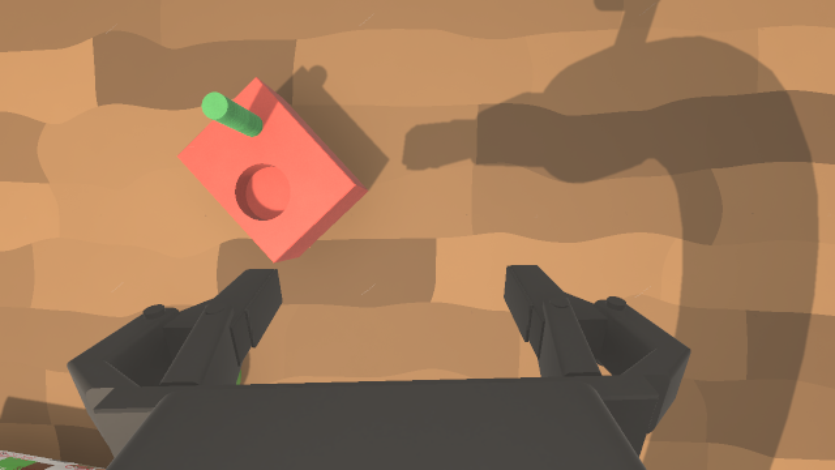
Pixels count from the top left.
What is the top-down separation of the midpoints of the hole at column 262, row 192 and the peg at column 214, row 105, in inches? 1.4 in.
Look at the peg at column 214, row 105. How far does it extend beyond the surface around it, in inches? 1.3 in.
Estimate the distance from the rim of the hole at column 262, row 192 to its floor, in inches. 0.4 in.
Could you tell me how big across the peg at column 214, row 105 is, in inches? 0.5 in.
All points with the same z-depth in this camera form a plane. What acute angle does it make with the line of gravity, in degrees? 86 degrees.
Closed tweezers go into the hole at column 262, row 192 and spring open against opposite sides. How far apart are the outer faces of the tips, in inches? 1.2 in.
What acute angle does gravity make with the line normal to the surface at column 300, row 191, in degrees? 0 degrees.
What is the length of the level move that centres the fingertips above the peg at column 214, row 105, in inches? 4.5 in.
